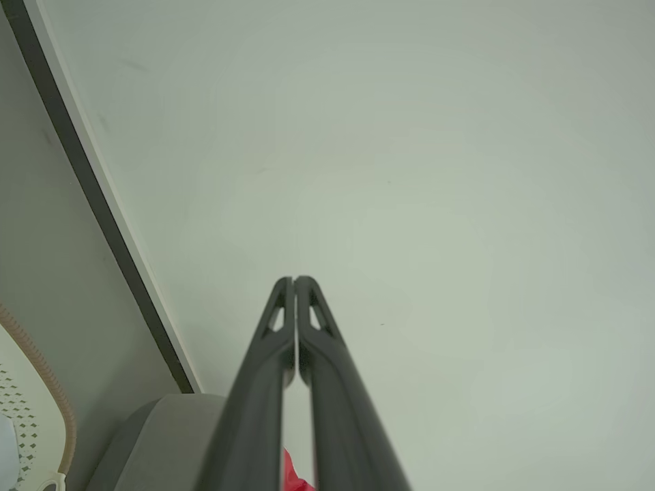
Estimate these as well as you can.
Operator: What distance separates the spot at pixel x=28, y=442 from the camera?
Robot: 14.6 inches.
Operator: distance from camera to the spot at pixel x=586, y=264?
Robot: 29.6 inches.
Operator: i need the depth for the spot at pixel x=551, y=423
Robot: 40.2 inches.
